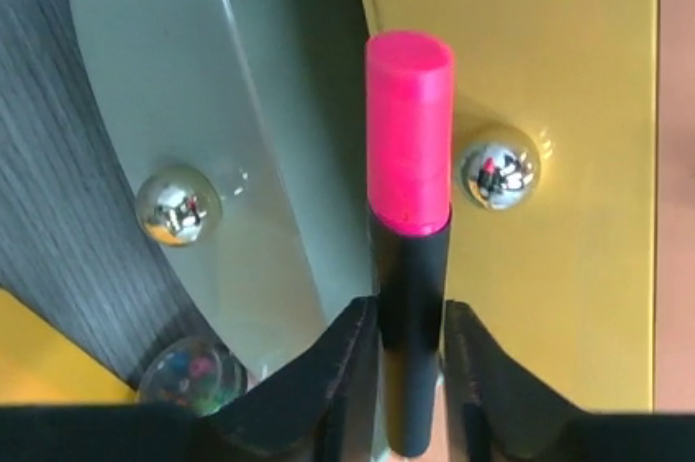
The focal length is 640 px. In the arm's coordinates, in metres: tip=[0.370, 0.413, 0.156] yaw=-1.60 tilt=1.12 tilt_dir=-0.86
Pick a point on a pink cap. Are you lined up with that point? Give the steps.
Pink cap: pixel (408, 64)
Where the gripper would land if lowered straight down: (87, 229)
Offset right in the image ≈ -0.030 m (measured parallel to the ground, though from here the point appears right of the landing spot)
Offset up in the image ≈ 0.053 m
Image right, in the arm's axes = (cos(yaw), sin(yaw)) = (cos(-1.60), sin(-1.60)) = (-0.029, -1.000)
Image up, in the arm's axes = (-sin(yaw), cos(yaw)) = (1.000, -0.029)
Move = offset right × image right + offset up × image up = -0.030 × (-0.029, -1.000) + 0.053 × (1.000, -0.029) = (0.054, 0.028) m
Target = tip + move = (0.370, 0.413) + (0.054, 0.028) = (0.424, 0.441) m
Distance to move = √(0.054² + 0.028²) = 0.061 m
Lined up (within 0.02 m)? 0.061 ≥ 0.02, so no
